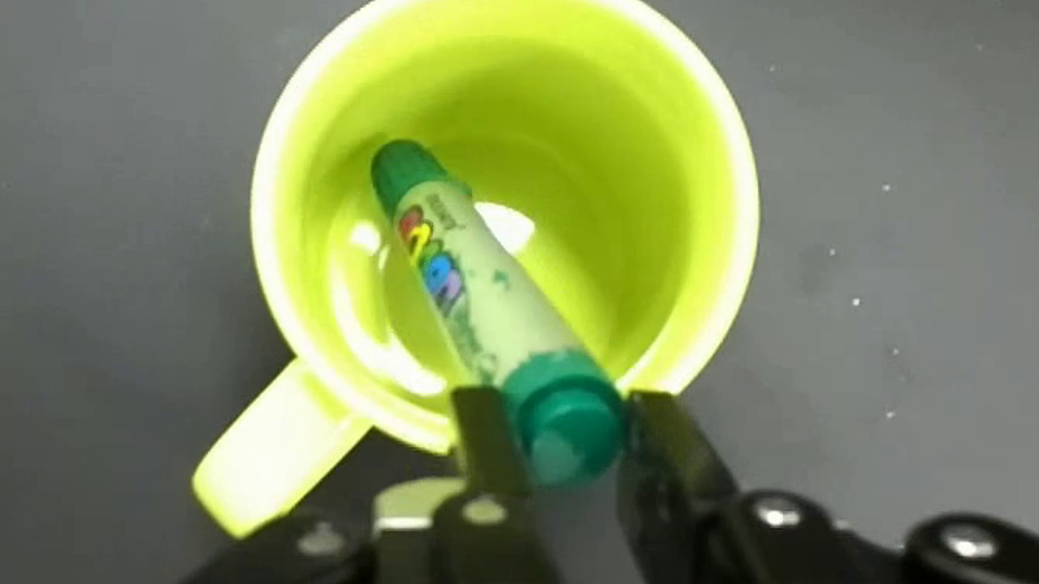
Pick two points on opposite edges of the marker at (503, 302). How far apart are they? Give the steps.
Physical size ≈ 1.8 cm
Opposite edges: (447, 335), (536, 284)
Apparent size = √((536 - 447)² + (335 - 284)²) = 103 px
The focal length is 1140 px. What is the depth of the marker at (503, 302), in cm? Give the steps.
Depth = focal length · physical size / apparent size = 1140 · 1.8 / 103 = 19.9 cm
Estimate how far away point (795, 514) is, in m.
0.129
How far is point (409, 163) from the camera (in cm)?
25.6
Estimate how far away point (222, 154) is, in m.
0.294
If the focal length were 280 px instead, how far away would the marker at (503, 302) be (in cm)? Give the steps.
Depth = focal length · physical size / apparent size = 280 · 1.8 / 103 = 4.9 cm
